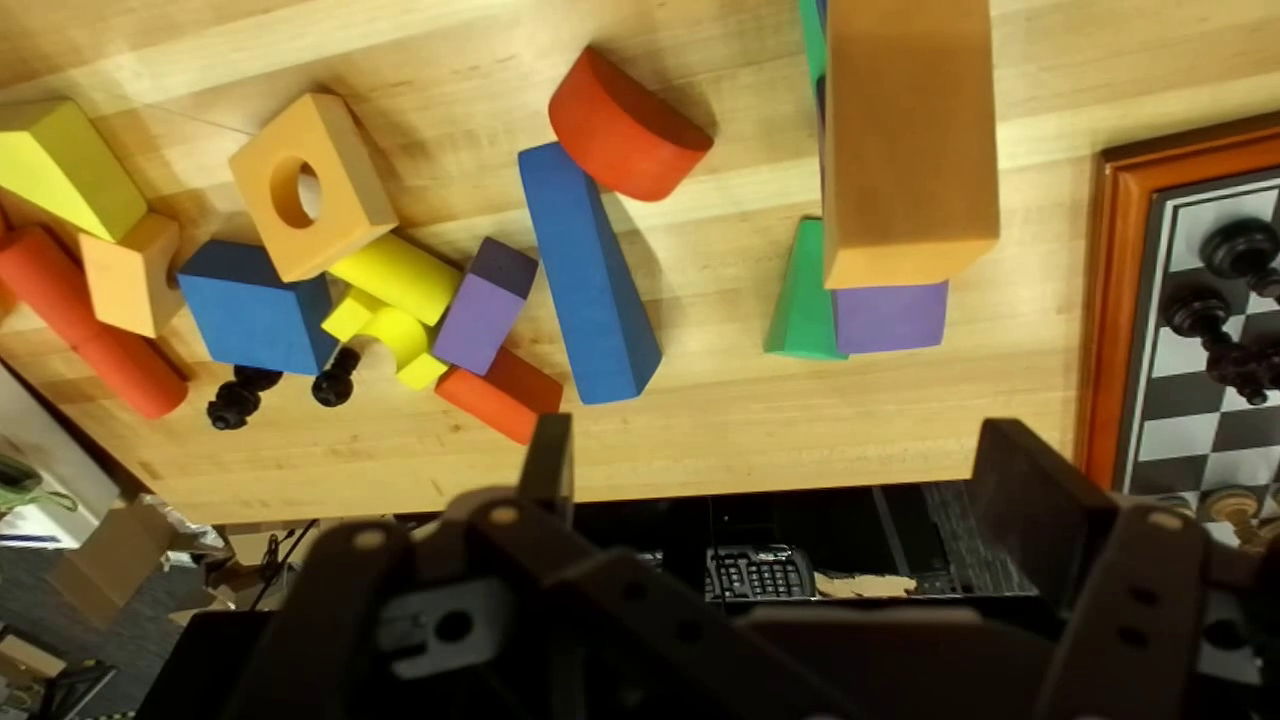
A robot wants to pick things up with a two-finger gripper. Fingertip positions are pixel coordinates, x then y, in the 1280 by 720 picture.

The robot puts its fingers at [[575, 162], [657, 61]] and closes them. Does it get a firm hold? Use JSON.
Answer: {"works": true}

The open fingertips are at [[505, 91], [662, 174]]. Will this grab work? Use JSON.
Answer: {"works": false, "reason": "slips"}

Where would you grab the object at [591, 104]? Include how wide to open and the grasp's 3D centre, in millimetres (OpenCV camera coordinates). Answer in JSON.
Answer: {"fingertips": [[573, 169], [653, 47]], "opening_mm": 79, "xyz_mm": [-15, -123, 365]}

